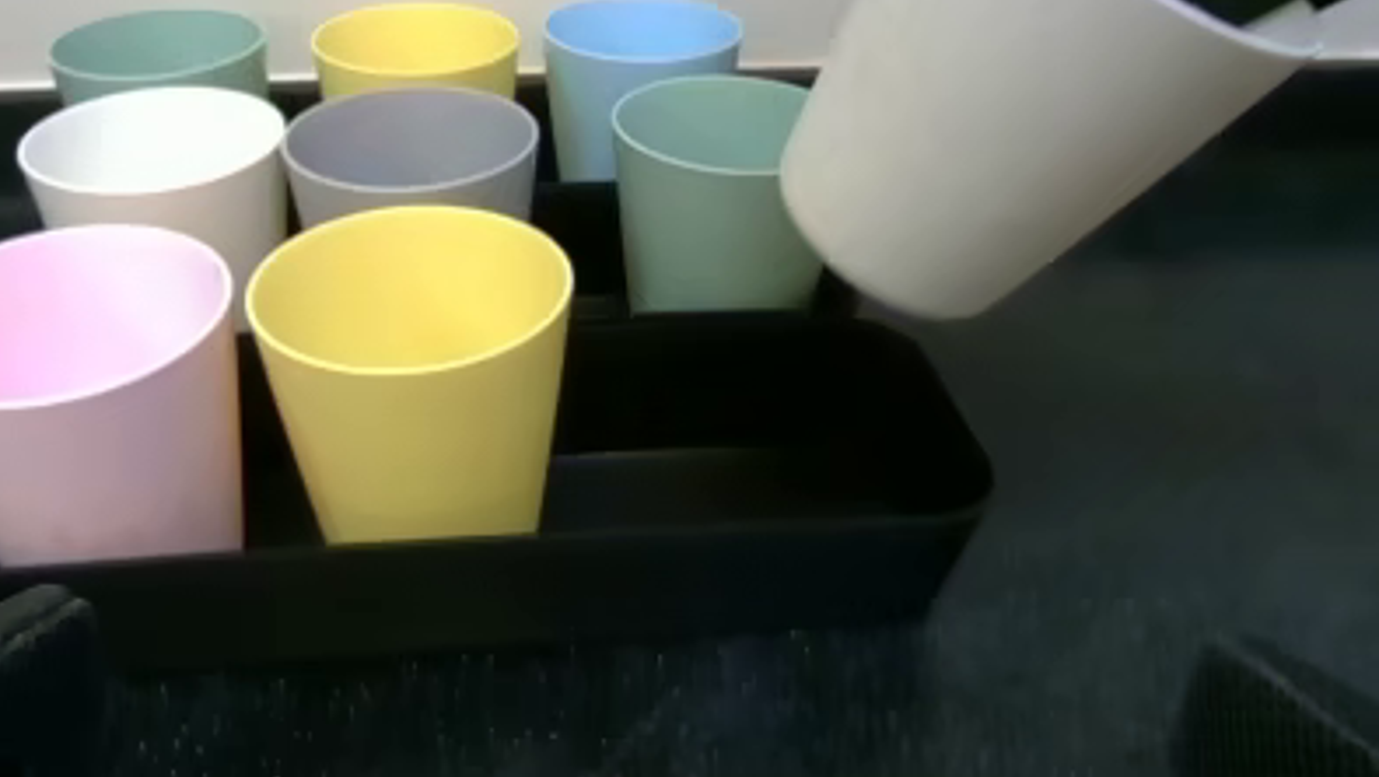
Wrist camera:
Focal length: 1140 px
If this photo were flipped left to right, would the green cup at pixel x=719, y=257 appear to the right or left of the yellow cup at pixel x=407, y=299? Left.
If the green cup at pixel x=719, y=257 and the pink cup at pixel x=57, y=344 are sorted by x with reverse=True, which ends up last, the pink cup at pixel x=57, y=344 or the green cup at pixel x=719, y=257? The pink cup.
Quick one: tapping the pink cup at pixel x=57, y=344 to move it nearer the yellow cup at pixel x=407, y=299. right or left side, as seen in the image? Left.
